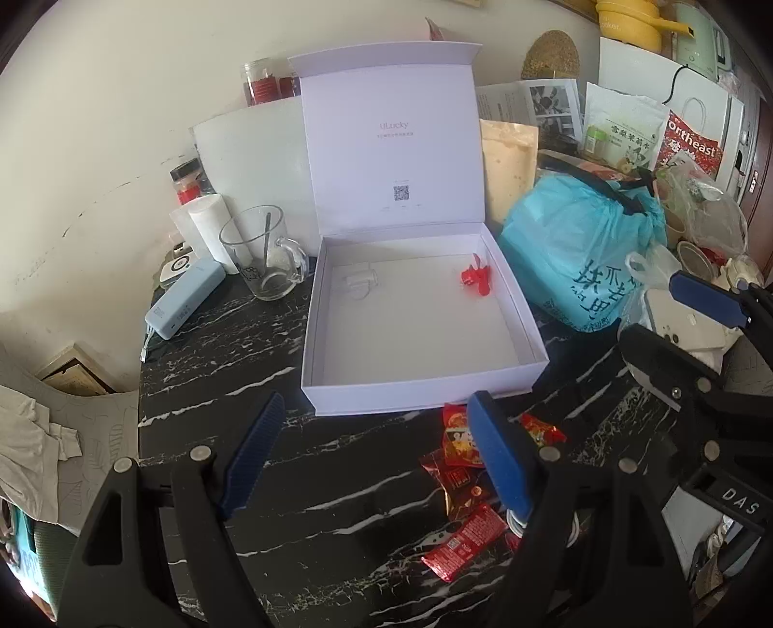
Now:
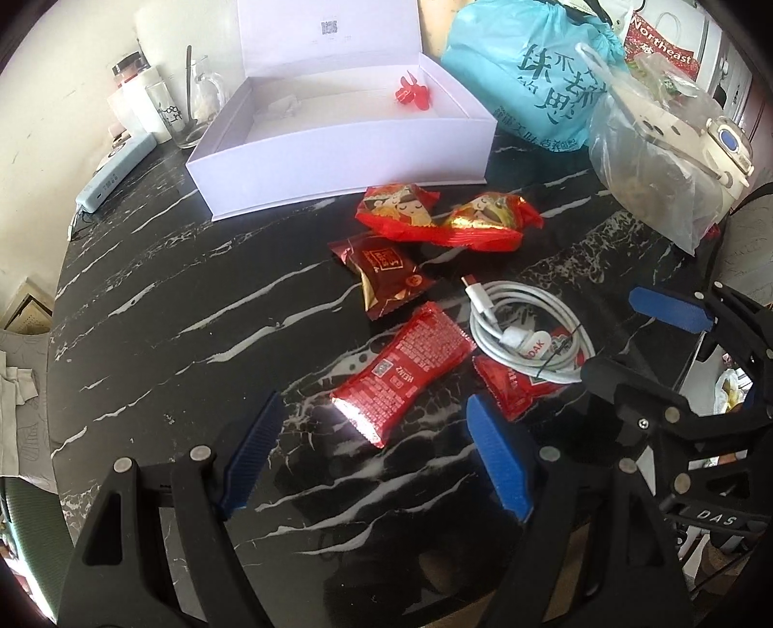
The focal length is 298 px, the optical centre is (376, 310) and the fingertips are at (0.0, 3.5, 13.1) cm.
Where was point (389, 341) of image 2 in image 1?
[458, 527]
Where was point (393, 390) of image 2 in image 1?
[459, 556]
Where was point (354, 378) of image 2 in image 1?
[436, 548]
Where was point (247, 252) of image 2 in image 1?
[354, 454]
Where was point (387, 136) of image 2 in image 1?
[464, 382]
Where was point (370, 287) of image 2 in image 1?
[449, 499]
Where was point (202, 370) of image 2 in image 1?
[329, 538]
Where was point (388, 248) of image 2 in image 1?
[461, 468]
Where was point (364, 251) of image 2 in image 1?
[445, 473]
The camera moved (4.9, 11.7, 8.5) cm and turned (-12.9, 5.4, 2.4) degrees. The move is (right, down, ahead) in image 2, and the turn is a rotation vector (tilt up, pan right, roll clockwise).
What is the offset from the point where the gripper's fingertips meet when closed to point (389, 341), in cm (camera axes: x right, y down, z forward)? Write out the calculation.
Match in image 1: (458, 527)
Lens distortion: too large to triangulate
Depth ≈ 15.7 cm
Right of the camera = (x − centre x) × depth ÷ focal length = (389 − 376) × 15.7 ÷ 298 = 0.7 cm
Down from the camera = (y − centre y) × depth ÷ focal length = (341 − 310) × 15.7 ÷ 298 = 1.6 cm
Offset = (right, down, depth) − fingertips = (0.7, 1.6, 15.7) − (0.0, 3.5, 13.1) = (0.7, -1.9, 2.6) cm
Is that point where the fingertips would close? no
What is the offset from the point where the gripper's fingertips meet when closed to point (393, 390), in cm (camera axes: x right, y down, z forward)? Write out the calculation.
Match in image 1: (459, 556)
Lens distortion: too large to triangulate
Depth ≈ 13.3 cm
Right of the camera = (x − centre x) × depth ÷ focal length = (393 − 376) × 13.3 ÷ 298 = 0.8 cm
Down from the camera = (y − centre y) × depth ÷ focal length = (390 − 310) × 13.3 ÷ 298 = 3.6 cm
Offset = (right, down, depth) − fingertips = (0.8, 3.6, 13.3) − (0.0, 3.5, 13.1) = (0.8, 0.1, 0.2) cm
Is that point where the fingertips would close? yes
